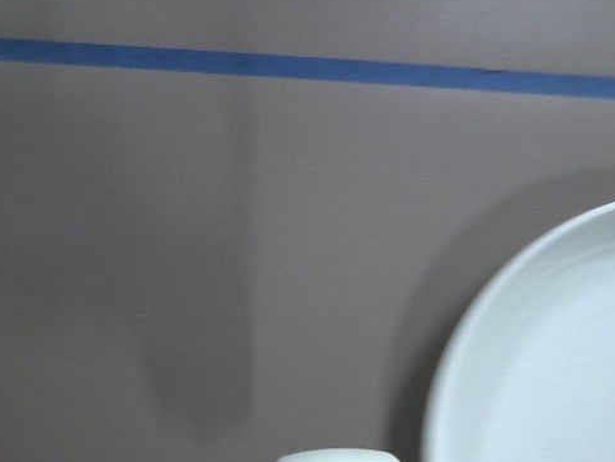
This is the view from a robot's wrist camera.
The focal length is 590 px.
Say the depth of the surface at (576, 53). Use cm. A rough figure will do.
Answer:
26 cm
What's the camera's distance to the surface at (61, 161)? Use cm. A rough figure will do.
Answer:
24 cm
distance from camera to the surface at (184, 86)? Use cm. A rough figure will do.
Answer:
25 cm
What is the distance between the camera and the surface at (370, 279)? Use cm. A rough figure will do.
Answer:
24 cm
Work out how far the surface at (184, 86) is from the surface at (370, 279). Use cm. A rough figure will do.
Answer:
11 cm
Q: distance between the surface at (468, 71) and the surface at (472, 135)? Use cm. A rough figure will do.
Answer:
3 cm
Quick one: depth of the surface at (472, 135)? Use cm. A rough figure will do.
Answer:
25 cm
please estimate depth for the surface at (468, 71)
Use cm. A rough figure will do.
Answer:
26 cm
